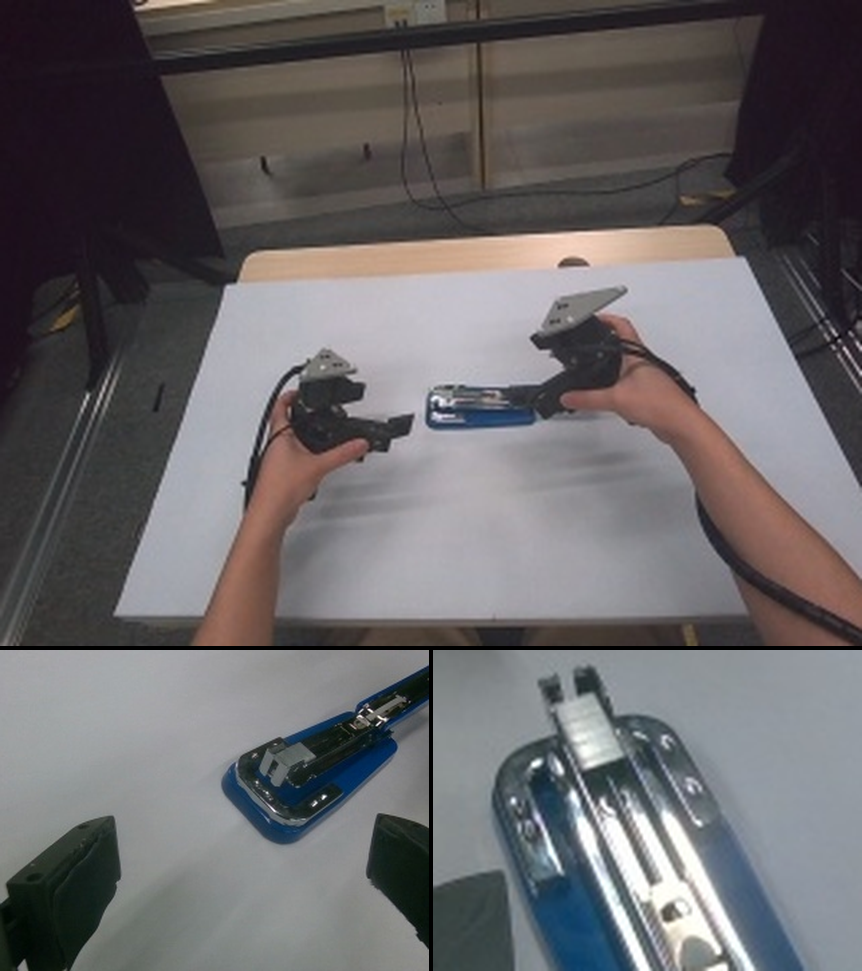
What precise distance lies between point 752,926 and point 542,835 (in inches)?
2.31

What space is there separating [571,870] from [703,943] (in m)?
0.04

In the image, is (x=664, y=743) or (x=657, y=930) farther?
(x=664, y=743)

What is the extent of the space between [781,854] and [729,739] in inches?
1.81

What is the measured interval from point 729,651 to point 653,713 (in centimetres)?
3.9

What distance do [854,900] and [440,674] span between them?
157mm

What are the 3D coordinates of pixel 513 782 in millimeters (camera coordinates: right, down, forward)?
(-36, -7, 199)

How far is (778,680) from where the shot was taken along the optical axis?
0.789 feet

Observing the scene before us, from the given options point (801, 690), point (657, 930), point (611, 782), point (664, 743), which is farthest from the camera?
point (801, 690)

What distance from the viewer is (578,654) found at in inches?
10.02

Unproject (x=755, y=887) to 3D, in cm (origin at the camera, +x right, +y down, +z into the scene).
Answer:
(2.8, 2.0, 17.8)

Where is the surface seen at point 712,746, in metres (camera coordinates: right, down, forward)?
(0.021, -0.020, 0.224)

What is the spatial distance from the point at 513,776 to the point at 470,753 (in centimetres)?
3.4

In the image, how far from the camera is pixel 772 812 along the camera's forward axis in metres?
0.21

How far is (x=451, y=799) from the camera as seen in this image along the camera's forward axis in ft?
0.72

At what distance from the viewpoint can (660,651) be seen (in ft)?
0.83

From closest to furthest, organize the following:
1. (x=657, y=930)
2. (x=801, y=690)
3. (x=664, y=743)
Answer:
(x=657, y=930) < (x=664, y=743) < (x=801, y=690)

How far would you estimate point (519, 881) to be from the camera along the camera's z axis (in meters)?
0.20

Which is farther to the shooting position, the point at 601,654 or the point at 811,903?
the point at 601,654

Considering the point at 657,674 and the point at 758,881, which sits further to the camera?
the point at 657,674

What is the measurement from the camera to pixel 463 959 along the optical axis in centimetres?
8.2

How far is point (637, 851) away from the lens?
168mm

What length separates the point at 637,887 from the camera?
0.530 feet
